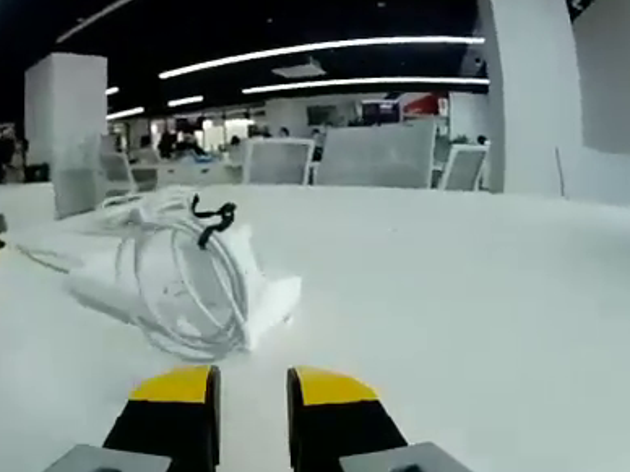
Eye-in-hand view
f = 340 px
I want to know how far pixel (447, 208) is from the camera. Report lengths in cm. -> Looks like 71.4 cm.
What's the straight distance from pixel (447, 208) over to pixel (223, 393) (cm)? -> My estimate is 65.8 cm.
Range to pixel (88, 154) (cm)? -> I'd say 361.6 cm.
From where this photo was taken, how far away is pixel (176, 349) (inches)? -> Roughly 8.0 in.
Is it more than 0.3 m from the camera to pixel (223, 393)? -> no
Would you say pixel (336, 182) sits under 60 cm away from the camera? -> no
